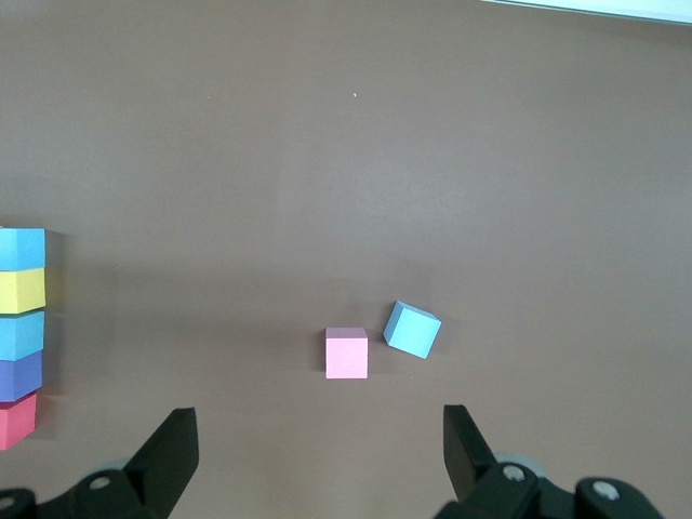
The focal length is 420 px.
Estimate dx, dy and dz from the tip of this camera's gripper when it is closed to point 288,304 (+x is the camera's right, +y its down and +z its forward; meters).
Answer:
(-0.084, 0.008, 0.492)

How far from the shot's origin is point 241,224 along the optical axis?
64.2 cm

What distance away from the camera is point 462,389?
2.227 feet

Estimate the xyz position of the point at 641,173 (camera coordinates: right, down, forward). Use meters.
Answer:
(0.464, -0.139, 0.657)

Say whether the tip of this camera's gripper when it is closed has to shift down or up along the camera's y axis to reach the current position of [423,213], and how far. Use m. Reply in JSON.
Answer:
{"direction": "up", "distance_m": 0.134}

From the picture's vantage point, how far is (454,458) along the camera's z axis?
139 millimetres

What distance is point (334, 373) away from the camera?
610mm

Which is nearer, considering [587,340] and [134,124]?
[134,124]

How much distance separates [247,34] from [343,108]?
7.03 inches

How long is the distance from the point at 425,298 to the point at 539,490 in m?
0.57

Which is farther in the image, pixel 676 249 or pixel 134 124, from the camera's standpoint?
pixel 676 249

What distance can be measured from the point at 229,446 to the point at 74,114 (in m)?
0.56

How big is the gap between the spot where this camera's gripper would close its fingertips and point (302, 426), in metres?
0.56

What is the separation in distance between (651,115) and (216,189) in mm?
685

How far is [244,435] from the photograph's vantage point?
2.206 ft

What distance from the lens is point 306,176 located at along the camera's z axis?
639 mm

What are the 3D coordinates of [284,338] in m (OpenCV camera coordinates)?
(-0.100, 0.123, 0.660)

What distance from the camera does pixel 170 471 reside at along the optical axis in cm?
12.6

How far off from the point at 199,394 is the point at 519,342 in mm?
520

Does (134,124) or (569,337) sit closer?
(134,124)

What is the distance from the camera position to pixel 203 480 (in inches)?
26.64

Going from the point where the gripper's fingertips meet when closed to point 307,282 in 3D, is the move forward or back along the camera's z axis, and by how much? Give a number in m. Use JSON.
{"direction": "forward", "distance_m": 0.490}

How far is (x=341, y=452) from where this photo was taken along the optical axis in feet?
2.23

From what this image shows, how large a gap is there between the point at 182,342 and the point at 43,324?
0.698 ft

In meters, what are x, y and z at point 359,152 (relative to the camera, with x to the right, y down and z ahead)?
(0.017, -0.165, 0.638)
